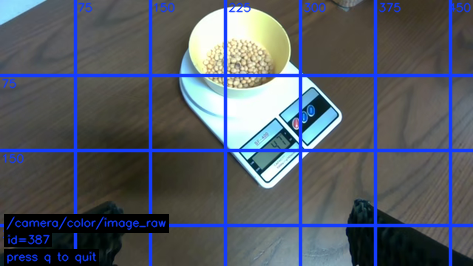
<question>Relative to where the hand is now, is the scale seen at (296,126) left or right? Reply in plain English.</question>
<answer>I'm going with right.</answer>
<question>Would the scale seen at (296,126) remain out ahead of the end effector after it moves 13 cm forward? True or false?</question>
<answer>True</answer>
